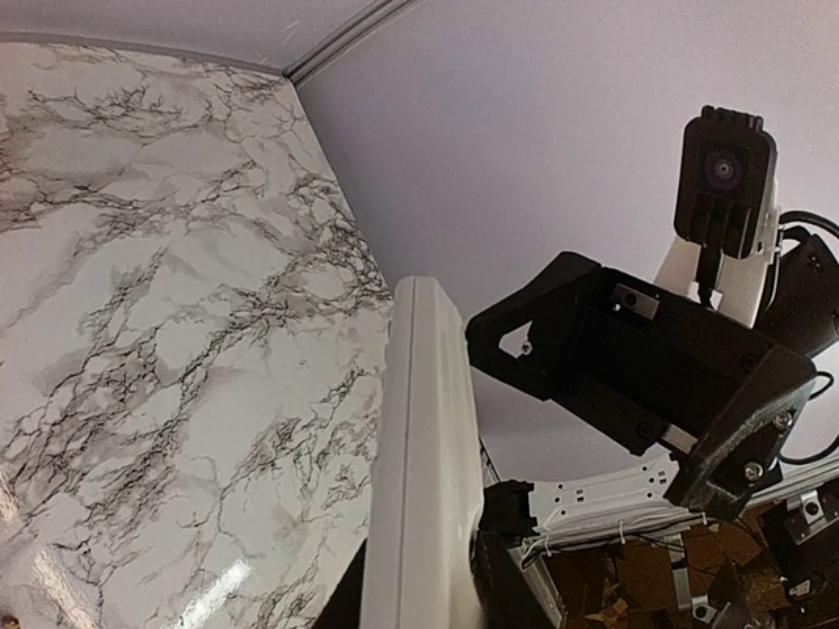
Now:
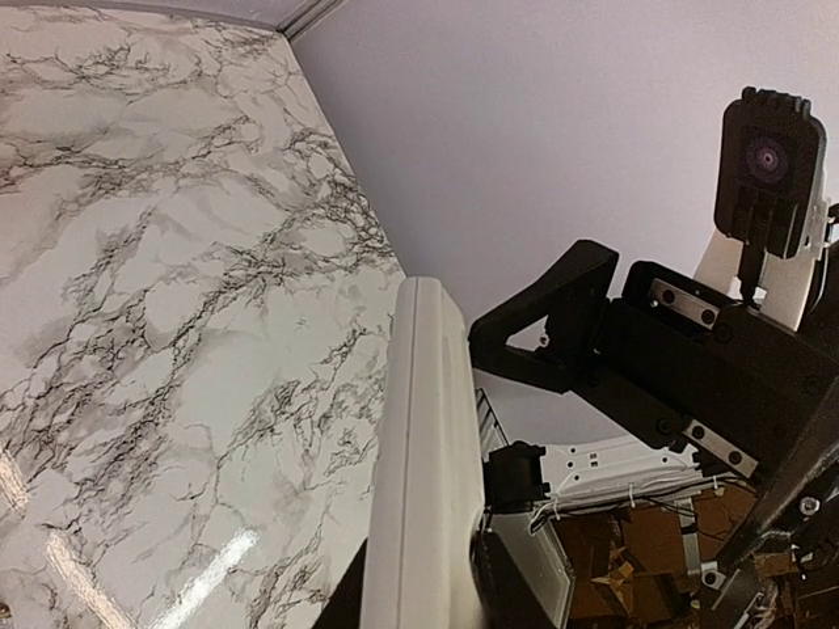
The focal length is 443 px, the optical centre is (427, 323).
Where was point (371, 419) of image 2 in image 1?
[367, 457]
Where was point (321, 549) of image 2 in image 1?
[317, 579]
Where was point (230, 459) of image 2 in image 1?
[233, 490]
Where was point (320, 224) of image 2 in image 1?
[321, 268]
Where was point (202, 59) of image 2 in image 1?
[212, 104]
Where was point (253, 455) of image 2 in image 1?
[255, 487]
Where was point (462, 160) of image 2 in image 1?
[458, 207]
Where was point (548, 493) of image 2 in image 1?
[536, 527]
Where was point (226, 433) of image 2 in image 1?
[229, 465]
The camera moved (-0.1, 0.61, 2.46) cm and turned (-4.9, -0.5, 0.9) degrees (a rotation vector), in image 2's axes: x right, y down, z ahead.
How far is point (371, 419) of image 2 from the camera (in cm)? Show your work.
Same point in image 1: (367, 457)
Lens distortion: small
Without the rotation = (367, 457) rotated by (4.9, 0.5, -0.9) degrees = (374, 417)
Shift in x = 374 - 371 = 3 px, too small to triangulate
Depth by eye: about 51.8 cm
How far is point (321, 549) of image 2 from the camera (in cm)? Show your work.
Same point in image 1: (317, 579)
Lens distortion: too large to triangulate
Depth by eye: about 38.8 cm
